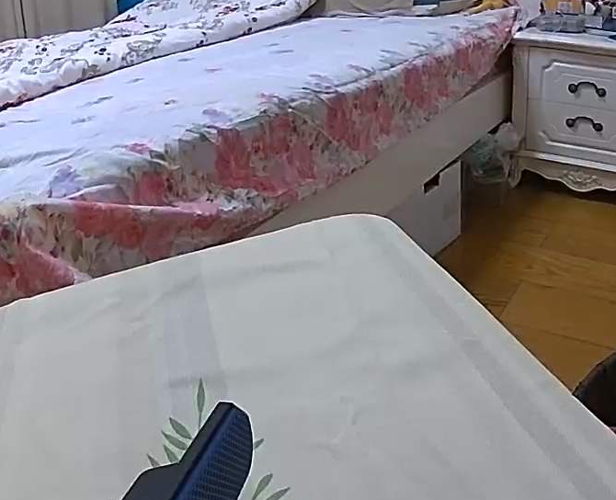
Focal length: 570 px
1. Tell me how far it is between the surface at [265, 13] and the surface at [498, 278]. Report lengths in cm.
116.5cm.
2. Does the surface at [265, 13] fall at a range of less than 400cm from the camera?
Yes.
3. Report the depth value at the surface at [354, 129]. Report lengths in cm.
109.3cm.
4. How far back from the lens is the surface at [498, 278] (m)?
1.422m.
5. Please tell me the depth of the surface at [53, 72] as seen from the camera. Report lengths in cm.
130.1cm.
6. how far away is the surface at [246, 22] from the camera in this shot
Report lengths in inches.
68.4in.
